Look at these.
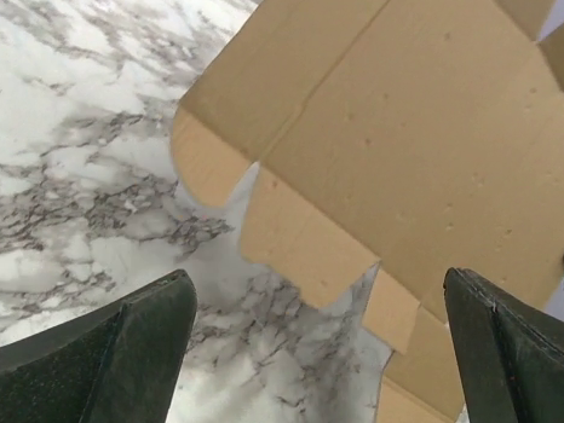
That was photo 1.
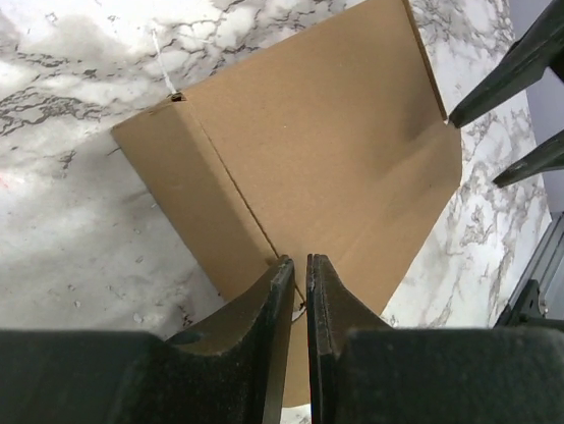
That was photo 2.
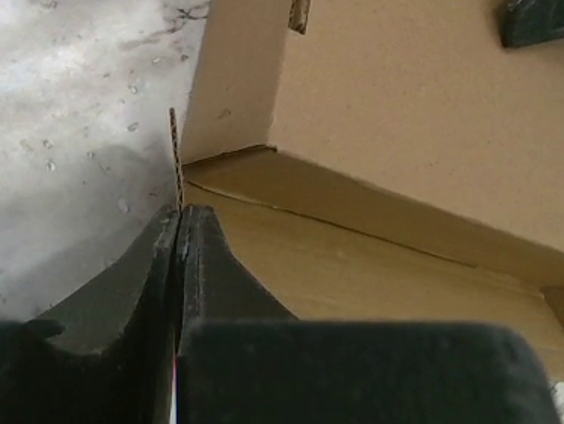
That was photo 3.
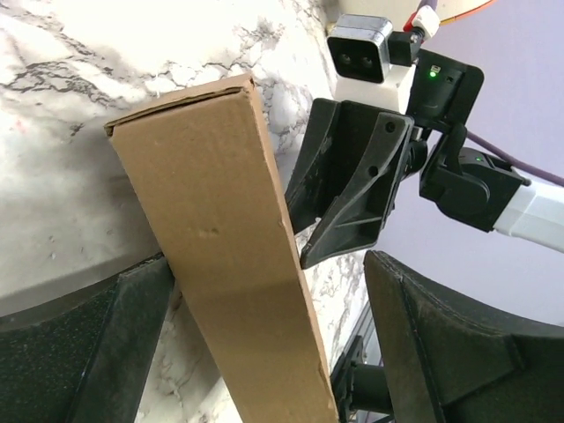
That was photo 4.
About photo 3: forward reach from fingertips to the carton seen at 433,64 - 45 mm.
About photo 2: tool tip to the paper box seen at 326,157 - 50 mm.
